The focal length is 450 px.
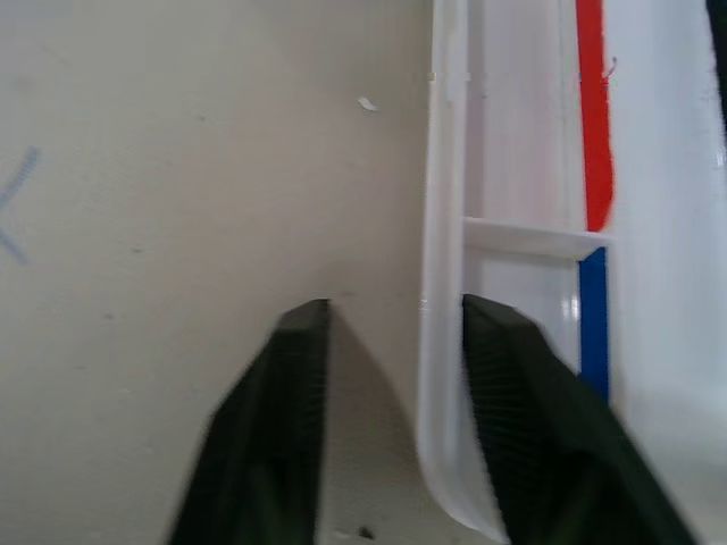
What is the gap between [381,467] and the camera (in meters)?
0.095

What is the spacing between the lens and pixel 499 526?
0.276 ft

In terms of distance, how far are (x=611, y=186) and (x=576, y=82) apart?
32mm

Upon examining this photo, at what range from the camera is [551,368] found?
0.225 ft

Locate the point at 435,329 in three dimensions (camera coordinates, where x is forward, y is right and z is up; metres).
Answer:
(0.089, 0.015, -0.011)

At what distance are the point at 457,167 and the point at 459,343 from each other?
4.4cm

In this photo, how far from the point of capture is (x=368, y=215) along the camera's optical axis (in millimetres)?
113

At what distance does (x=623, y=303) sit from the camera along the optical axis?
10.9 cm

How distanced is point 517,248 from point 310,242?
0.050 m

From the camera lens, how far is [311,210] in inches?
4.46

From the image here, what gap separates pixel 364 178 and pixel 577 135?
5.9cm

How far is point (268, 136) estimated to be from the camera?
0.388 ft

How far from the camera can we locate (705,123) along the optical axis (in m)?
0.113

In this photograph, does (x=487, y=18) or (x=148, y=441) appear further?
(x=487, y=18)

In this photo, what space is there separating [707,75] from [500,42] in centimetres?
5.3

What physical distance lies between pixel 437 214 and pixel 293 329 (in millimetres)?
46

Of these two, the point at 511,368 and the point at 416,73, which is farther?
the point at 416,73

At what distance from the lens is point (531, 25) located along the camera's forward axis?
0.421ft

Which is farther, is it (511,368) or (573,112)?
(573,112)

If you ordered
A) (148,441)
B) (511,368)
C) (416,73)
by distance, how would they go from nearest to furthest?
(511,368), (148,441), (416,73)

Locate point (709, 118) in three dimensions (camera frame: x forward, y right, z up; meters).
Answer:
(0.113, 0.090, 0.039)

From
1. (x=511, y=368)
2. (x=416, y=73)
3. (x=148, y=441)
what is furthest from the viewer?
(x=416, y=73)

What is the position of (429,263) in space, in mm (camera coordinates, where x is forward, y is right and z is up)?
(99, 16, 2)
